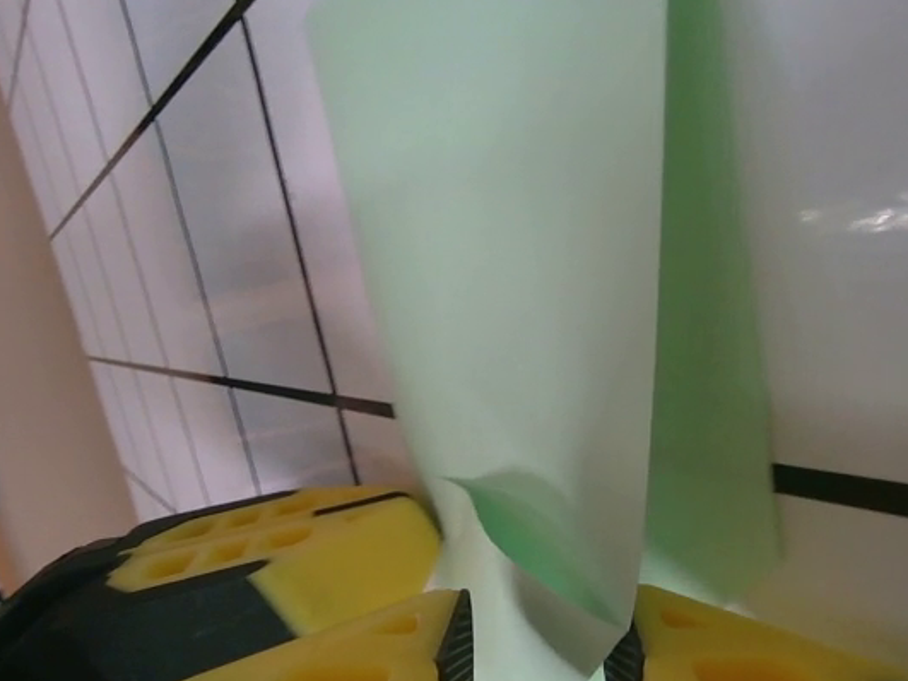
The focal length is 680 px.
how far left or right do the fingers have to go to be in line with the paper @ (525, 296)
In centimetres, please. left by 0.2
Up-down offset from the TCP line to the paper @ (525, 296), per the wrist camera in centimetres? up by 3.4
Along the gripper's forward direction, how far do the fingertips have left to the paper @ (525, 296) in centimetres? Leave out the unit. 3.7
